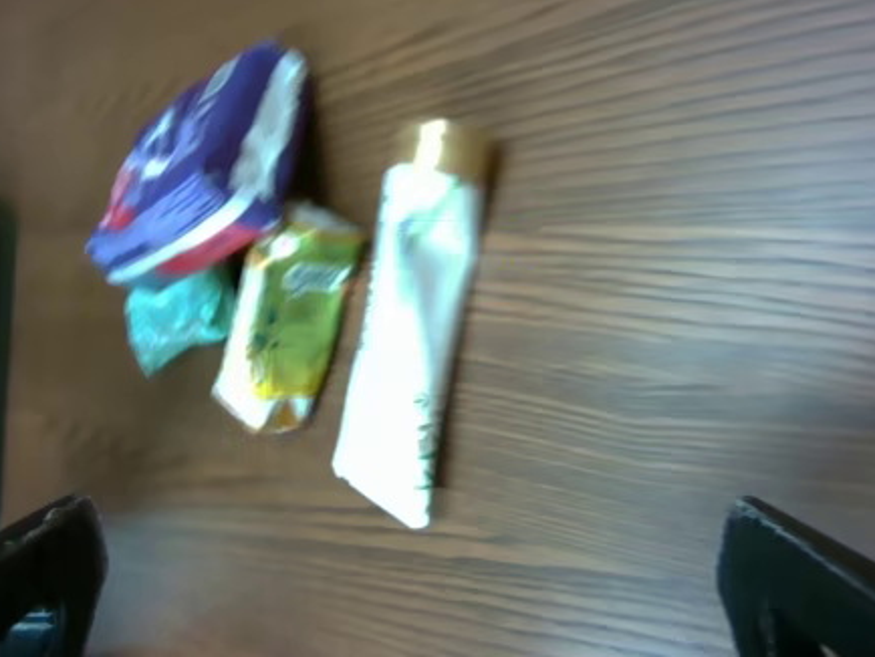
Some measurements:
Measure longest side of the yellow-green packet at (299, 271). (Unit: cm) 13.5 centimeters
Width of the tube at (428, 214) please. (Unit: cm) 5.0 centimeters
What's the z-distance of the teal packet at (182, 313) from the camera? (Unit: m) 0.445 meters
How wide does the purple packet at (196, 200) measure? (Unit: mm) 151 millimeters
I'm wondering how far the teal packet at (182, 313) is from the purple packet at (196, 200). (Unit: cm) 13.1 centimeters
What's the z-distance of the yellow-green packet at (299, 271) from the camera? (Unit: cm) 37.4 centimeters
